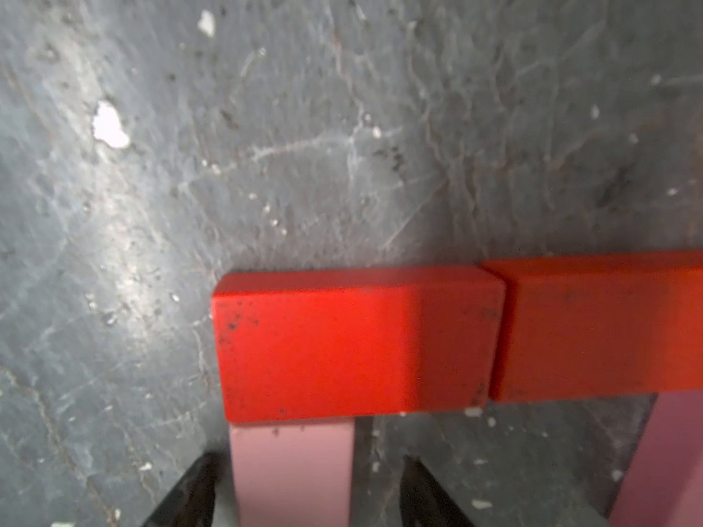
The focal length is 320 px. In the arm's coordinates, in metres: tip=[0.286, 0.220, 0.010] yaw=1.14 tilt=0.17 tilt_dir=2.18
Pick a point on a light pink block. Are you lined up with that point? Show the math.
Light pink block: pixel (291, 497)
Where the gripper would land: (313, 472)
Offset right in the image ~ -0.007 m
Offset up in the image ~ 0.005 m, ignoring height (the point only appears below the landing spot because of the viewpoint)
Image right, in the arm's axes = (cos(yaw), sin(yaw)) = (cos(1.14), sin(1.14)) = (0.418, 0.909)
Image up, in the arm's axes = (-sin(yaw), cos(yaw)) = (-0.909, 0.418)
Move = offset right * image right + offset up * image up = -0.007 * (0.418, 0.909) + 0.005 * (-0.909, 0.418) = (-0.007, -0.004) m
New position = tip + move = (0.286, 0.220) + (-0.007, -0.004) = (0.279, 0.216) m
Length of the move = sqrt((-0.007)**2 + (-0.004)**2) = 0.008 m
Lined up (within 0.02 m)? 0.008 < 0.02, so yes
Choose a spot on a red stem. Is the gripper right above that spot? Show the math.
Red stem: pixel (356, 344)
Where the gripper would land: (313, 472)
Offset right in the image ~ 0.008 m
Offset up in the image ~ 0.045 m
Image right, in the arm's axes = (cos(yaw), sin(yaw)) = (cos(1.14), sin(1.14)) = (0.418, 0.909)
Image up, in the arm's axes = (-sin(yaw), cos(yaw)) = (-0.909, 0.418)
Move = offset right * image right + offset up * image up = 0.008 * (0.418, 0.909) + 0.045 * (-0.909, 0.418) = (-0.038, 0.026) m
New position = tip + move = (0.286, 0.220) + (-0.038, 0.026) = (0.248, 0.246) m
Length of the move = sqrt((-0.038)**2 + 0.026**2) = 0.046 m
Lined up (within 0.02 m)? 0.046 >= 0.02, so no
